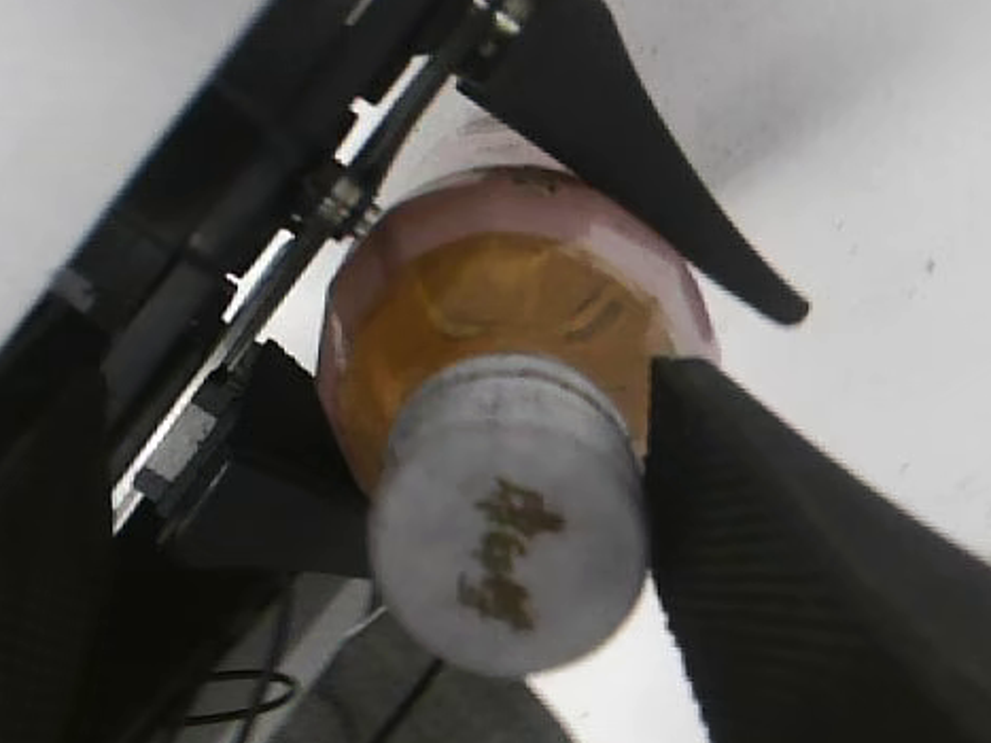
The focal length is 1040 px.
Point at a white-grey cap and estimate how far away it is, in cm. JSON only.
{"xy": [508, 529], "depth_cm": 10.7}
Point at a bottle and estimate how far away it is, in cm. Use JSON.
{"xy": [503, 313], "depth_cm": 14.0}
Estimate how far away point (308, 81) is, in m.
0.14
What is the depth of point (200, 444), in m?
0.17
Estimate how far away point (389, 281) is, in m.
0.15
